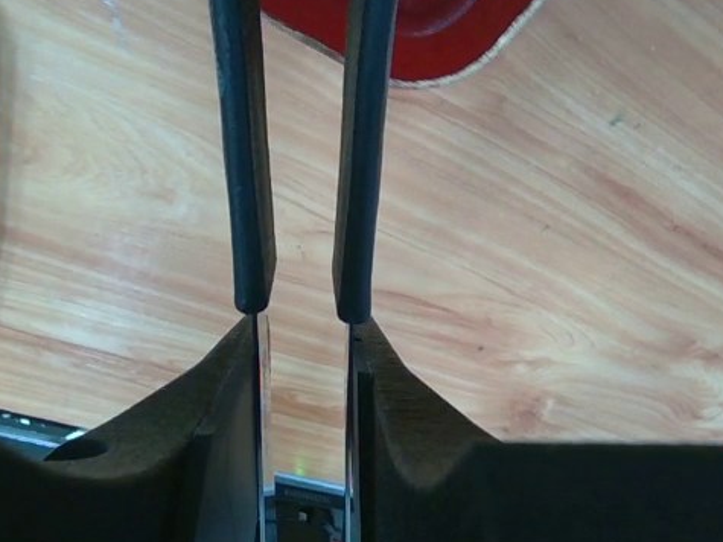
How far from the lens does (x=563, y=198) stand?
26.8 cm

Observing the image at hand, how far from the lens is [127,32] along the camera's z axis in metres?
0.198

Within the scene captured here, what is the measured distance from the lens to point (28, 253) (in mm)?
258

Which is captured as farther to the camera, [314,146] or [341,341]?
[341,341]

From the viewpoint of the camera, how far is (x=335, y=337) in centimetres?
31.7

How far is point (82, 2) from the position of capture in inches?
7.47

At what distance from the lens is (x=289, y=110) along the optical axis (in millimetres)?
225

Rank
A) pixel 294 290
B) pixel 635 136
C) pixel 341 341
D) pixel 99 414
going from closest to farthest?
pixel 635 136 < pixel 294 290 < pixel 341 341 < pixel 99 414

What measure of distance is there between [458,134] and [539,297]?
0.106m

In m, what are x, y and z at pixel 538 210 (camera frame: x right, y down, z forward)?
(0.072, -0.025, 0.271)

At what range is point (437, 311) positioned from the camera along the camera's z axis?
31.1 centimetres

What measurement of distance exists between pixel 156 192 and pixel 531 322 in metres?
0.188

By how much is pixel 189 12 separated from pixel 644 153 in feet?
0.578

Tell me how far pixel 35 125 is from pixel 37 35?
0.034 m

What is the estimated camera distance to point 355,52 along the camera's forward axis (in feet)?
0.352

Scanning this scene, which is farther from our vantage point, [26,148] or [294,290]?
[294,290]

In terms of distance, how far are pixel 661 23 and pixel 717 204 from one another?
0.098 meters

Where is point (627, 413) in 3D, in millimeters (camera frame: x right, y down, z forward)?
(158, 84, 397)

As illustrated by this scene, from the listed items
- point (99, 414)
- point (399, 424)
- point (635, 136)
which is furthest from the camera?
point (99, 414)

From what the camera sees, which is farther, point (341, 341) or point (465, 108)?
point (341, 341)

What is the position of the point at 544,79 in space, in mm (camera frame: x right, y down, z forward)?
(63, -66, 227)

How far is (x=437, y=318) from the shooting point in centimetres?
31.5

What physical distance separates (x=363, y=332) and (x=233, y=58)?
5.7 cm
